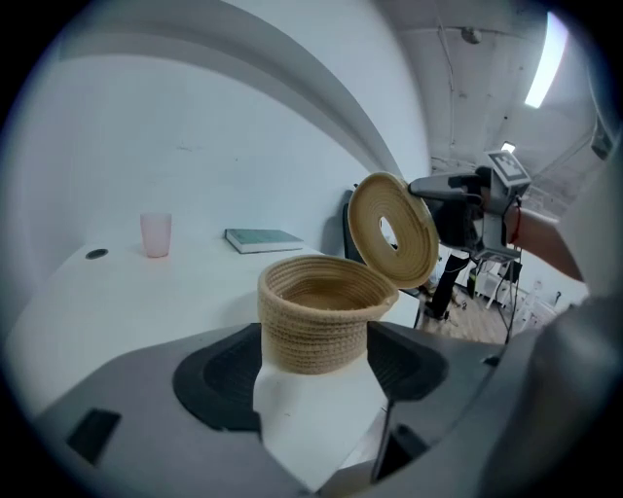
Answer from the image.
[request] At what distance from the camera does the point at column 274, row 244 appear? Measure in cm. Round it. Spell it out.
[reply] Forty-nine centimetres
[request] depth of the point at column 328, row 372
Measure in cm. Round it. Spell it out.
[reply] Fourteen centimetres
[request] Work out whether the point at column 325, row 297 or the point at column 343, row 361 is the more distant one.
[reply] The point at column 325, row 297
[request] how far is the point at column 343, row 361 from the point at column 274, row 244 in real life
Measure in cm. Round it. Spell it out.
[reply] Forty-one centimetres
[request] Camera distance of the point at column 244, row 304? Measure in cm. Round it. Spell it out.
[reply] Twenty-two centimetres
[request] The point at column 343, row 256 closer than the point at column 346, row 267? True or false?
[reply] False
